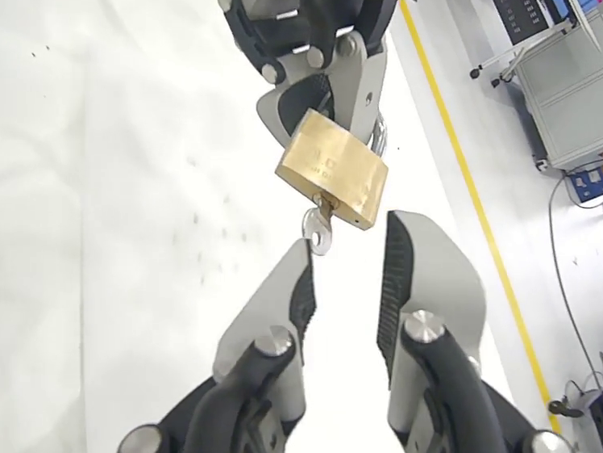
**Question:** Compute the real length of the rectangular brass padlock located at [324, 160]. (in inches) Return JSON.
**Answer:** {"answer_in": 1.6}

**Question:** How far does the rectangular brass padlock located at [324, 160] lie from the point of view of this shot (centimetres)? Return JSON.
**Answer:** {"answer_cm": 14.4}

